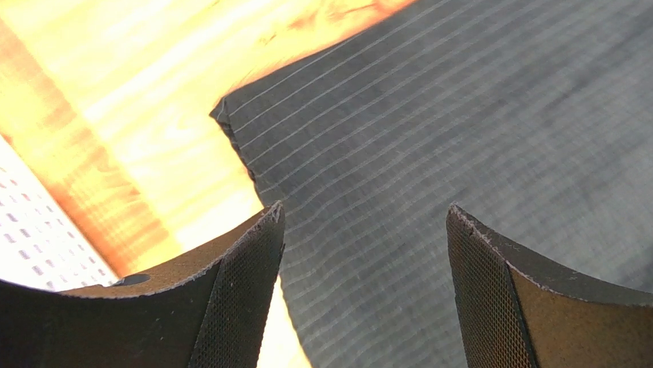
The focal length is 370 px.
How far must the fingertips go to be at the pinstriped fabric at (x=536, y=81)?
21.6 cm
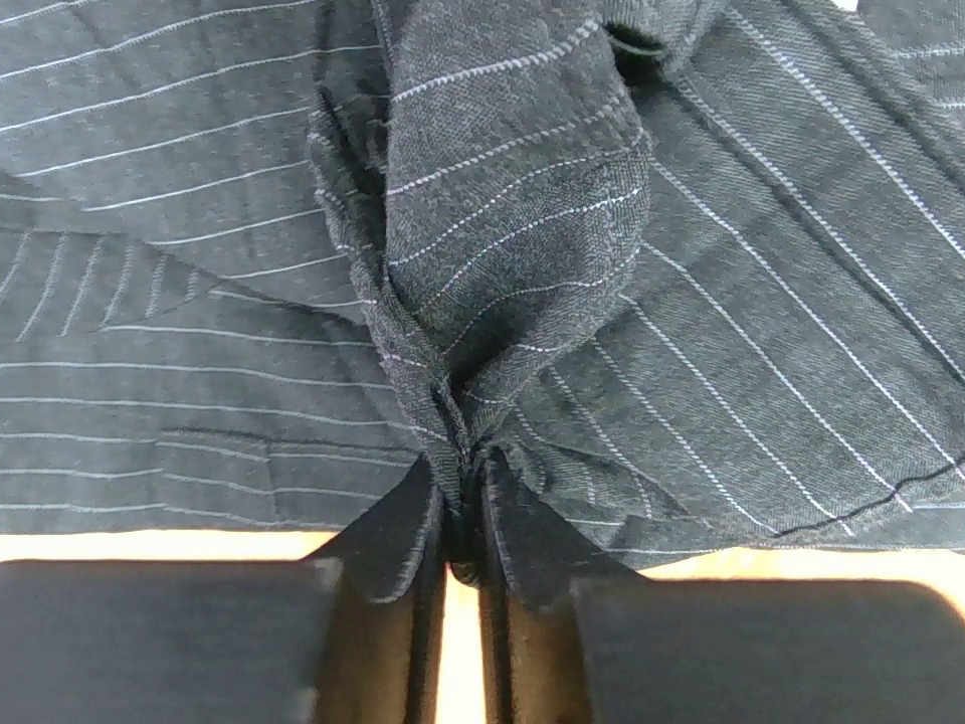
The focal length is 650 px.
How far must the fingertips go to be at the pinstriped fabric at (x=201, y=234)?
9.8 cm
